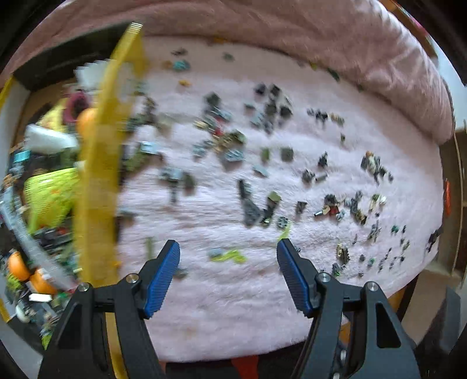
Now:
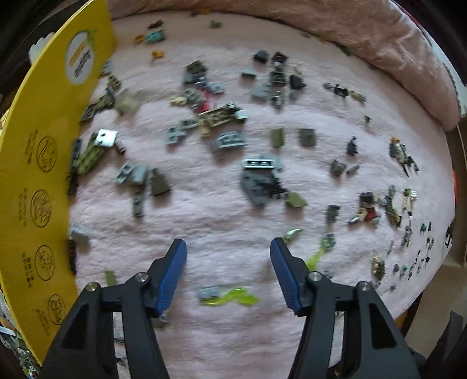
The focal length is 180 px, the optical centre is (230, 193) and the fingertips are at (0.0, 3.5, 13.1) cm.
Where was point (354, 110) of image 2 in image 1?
[331, 131]
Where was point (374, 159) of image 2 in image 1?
[343, 169]
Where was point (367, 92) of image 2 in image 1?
[348, 114]
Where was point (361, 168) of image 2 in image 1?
[330, 176]
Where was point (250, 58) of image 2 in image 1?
[252, 90]
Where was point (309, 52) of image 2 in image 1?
[300, 82]
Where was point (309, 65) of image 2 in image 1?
[298, 94]
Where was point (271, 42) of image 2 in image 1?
[270, 74]
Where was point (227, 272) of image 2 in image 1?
[228, 239]
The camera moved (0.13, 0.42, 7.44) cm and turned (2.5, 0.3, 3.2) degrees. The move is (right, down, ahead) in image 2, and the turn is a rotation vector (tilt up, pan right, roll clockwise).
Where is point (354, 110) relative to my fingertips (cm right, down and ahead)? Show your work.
Match in image 1: (331, 131)
Lens distortion: too large to triangulate
Depth by eye ≈ 14.9 cm
Right of the camera ≈ 13.8 cm
Down from the camera ≈ -9.3 cm
Offset = (right, down, depth) - fingertips = (13.8, -9.3, 14.9) - (0.0, 3.5, 13.1) = (13.8, -12.8, 1.8) cm
Between the fingers? no
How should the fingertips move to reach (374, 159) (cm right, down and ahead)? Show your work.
Match in image 1: (343, 169)
Lens distortion: too large to triangulate
Depth by eye ≈ 14.7 cm
Right of the camera ≈ 15.7 cm
Down from the camera ≈ -3.8 cm
Offset = (right, down, depth) - fingertips = (15.7, -3.8, 14.7) - (0.0, 3.5, 13.1) = (15.7, -7.3, 1.6) cm
Between the fingers? no
